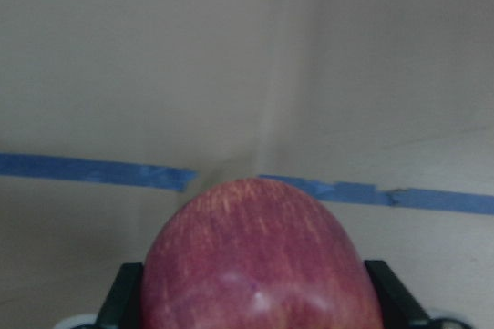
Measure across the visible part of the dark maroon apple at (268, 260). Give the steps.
Actual span ≈ 6.9 cm
Endpoints: (146, 260), (360, 260)
Apparent span = 360 - 146 = 214 px
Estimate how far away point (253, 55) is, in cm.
18.7
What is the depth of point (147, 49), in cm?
18.1
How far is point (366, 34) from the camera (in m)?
0.19
